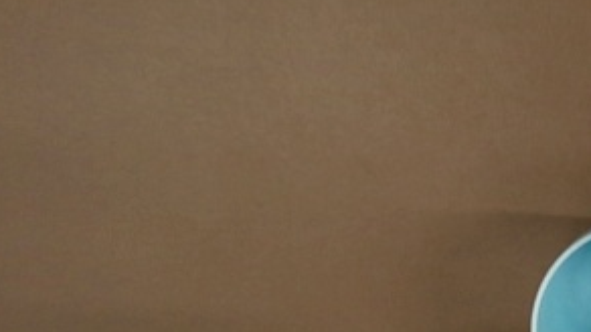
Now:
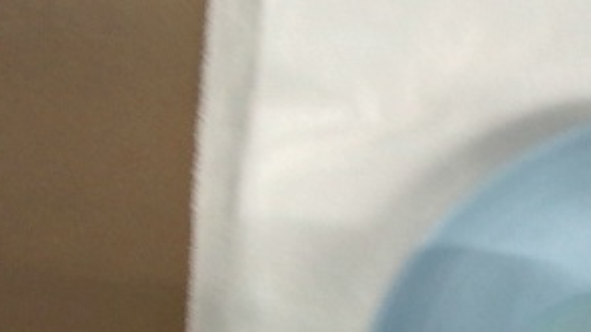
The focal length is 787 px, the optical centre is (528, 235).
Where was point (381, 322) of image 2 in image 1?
out of view
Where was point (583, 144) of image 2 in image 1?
out of view
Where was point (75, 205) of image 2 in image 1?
out of view
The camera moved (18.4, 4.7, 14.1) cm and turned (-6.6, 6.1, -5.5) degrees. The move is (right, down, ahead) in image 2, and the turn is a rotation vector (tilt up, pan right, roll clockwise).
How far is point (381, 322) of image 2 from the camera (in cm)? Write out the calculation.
Same point in image 1: out of view, so can't triangulate
Estimated depth: about 23.6 cm
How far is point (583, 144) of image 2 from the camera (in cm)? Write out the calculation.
Same point in image 1: out of view, so can't triangulate
Estimated depth: about 22.7 cm
